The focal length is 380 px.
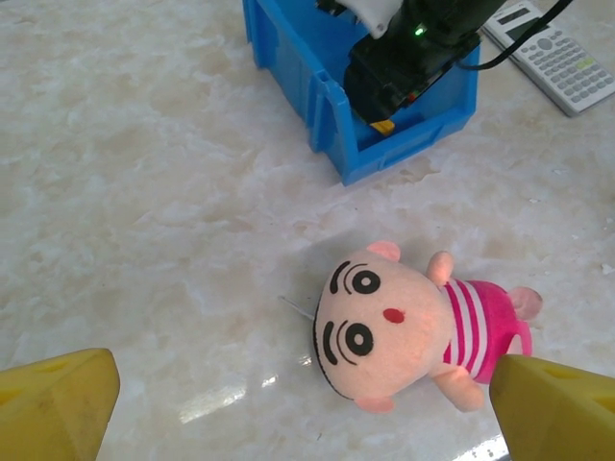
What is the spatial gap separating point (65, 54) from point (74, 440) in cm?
52.8

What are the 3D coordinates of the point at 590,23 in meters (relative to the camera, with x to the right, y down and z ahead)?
(0.390, -0.284, 0.506)

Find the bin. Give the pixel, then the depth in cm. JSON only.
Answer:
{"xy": [287, 58], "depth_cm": 37.7}

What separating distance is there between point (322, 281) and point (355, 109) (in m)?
0.172

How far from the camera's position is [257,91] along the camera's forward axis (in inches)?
17.69

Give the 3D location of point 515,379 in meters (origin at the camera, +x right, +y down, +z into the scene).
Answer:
(0.049, 0.034, 0.086)

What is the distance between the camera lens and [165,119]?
0.433 m

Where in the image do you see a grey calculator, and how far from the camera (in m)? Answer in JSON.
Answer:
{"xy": [553, 53], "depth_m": 0.465}

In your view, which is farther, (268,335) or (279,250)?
(279,250)

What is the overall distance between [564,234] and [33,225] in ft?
1.819

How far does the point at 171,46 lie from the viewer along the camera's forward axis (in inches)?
18.52

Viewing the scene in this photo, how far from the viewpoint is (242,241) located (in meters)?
0.384

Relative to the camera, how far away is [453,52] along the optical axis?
0.290m

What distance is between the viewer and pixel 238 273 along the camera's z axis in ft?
1.222

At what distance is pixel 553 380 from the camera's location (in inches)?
3.00

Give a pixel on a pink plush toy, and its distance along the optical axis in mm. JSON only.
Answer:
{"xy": [404, 326], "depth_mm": 269}

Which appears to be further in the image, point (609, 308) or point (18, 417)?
point (609, 308)

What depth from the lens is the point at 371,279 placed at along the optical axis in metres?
0.289

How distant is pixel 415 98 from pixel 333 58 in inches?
7.37

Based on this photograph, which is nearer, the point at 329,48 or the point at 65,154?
the point at 65,154
